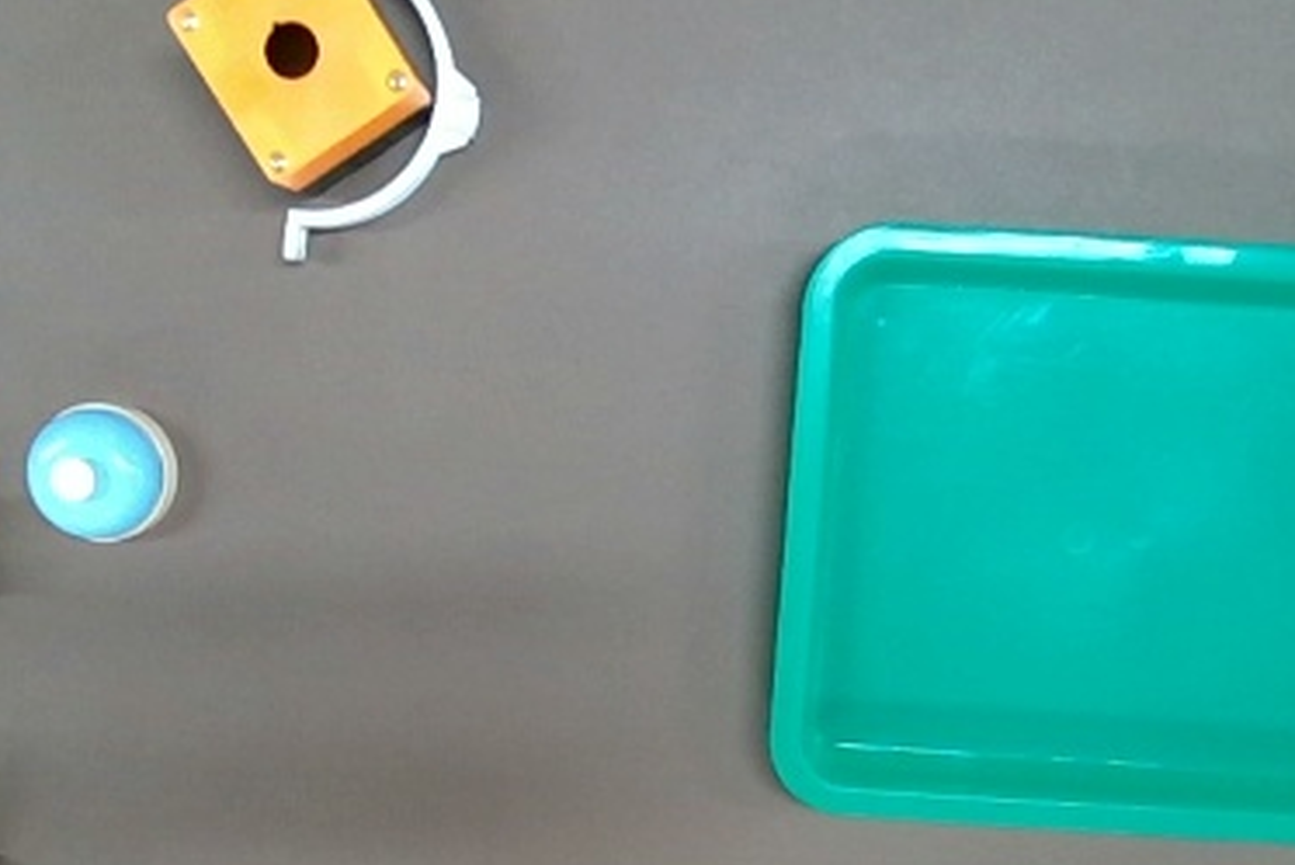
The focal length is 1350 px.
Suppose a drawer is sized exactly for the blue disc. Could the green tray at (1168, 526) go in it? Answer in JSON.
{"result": "no"}
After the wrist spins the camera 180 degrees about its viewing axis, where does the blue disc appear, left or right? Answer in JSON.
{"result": "right"}
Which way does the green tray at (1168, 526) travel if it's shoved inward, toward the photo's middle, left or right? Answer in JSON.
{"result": "left"}
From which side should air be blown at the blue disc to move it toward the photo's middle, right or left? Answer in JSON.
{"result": "left"}
